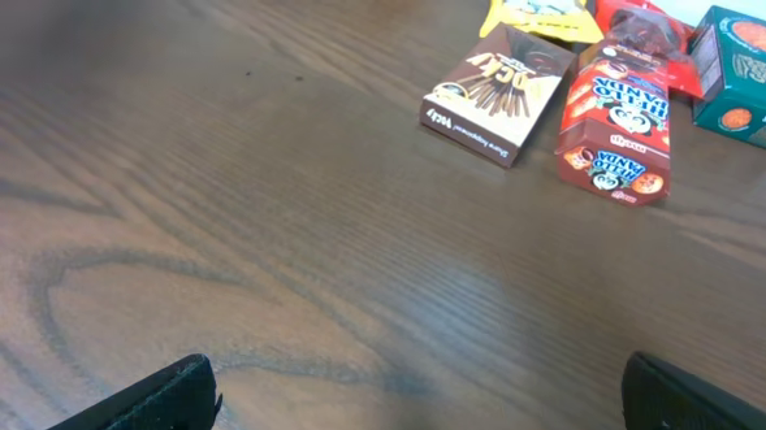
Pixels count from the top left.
Prompt: Verify: TCP axis passes within 3 centimeters of the brown box at pixel x=484, y=105. Return JSON.
Response: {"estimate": false}

Prompt: how far in front of the tool tip is the yellow packet at pixel x=553, y=18, along the approach
Report lengths in cm. Return JSON.
Response: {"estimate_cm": 36.6}

Prompt: I need to center on the teal box at pixel x=758, y=108. Shift left or right? Return JSON.
Response: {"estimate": "right"}

Prompt: What forward advance puts the fingertips level with the teal box at pixel x=758, y=108? Report lengths in cm. Return JSON.
Response: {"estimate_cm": 27.7}

Prompt: If the hand keeps moving straight where it points, how far until the fingertips are level with the brown box at pixel x=484, y=105? Report lengths in cm. Return JSON.
Response: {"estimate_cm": 23.2}

Prompt: Determine the left-right offset of the yellow packet at pixel x=553, y=18 from the fingertips. Report lengths in cm. Return JSON. Use signs: + is right.
Response: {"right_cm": 12.8}

